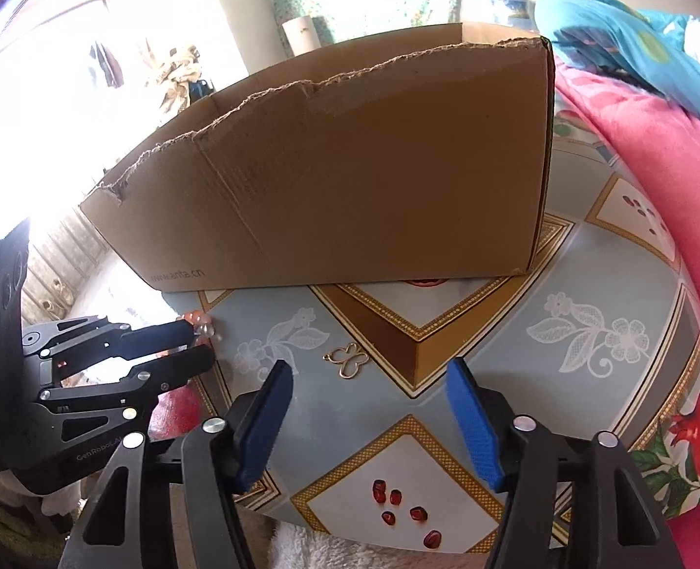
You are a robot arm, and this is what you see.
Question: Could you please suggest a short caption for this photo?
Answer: Gripper over a patterned tabletop

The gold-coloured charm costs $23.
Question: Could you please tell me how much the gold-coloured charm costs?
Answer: $23

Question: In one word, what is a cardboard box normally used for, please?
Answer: Storage

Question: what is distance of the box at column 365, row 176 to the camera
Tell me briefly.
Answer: Estimated at 12.0cm.

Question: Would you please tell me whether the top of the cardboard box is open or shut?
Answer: The top of the box is open.

